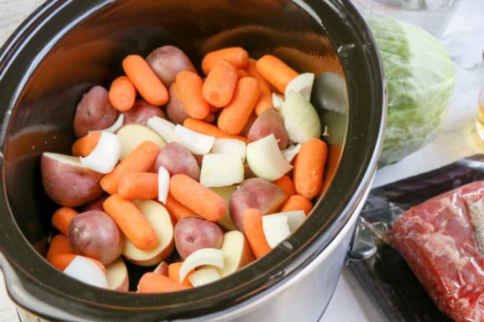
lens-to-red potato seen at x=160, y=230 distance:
0.65 meters
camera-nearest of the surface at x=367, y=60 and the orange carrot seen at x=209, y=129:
the surface at x=367, y=60
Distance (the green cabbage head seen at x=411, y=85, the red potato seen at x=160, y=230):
0.29 meters
